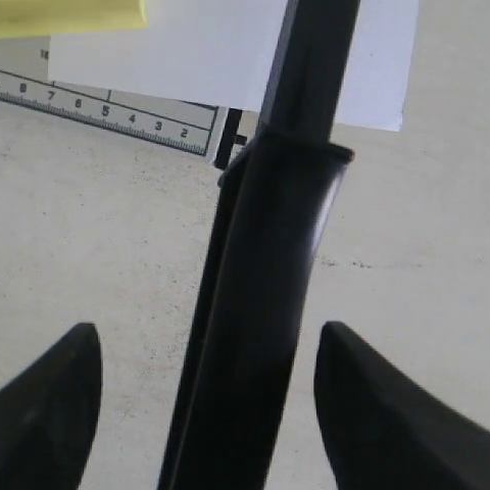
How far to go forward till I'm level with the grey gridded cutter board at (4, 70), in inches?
The grey gridded cutter board at (4, 70): 4in.
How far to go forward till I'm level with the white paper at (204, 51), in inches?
The white paper at (204, 51): 4in.
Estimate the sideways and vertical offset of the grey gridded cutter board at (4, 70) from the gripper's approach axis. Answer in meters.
Move 0.07m to the left and 0.06m up.
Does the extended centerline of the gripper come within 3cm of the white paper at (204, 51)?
no
